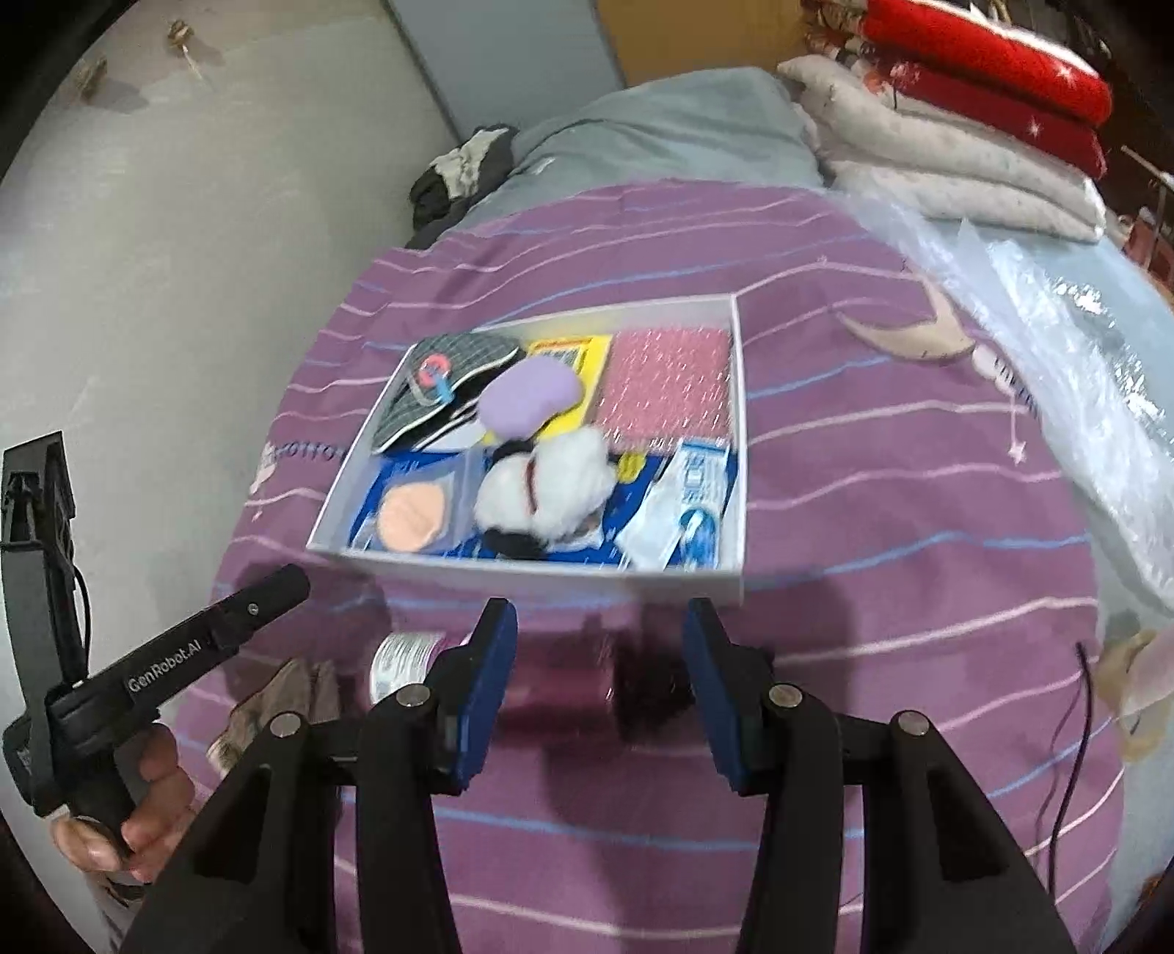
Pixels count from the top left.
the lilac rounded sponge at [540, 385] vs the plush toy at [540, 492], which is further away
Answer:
lilac rounded sponge
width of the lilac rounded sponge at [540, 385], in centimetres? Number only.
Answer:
6.2
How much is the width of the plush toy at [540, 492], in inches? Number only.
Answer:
2.0
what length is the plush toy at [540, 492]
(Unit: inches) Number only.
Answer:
2.9
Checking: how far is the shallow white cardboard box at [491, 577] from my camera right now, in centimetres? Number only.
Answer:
21.0
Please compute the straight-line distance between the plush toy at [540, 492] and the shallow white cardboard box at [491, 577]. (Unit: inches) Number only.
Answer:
1.9
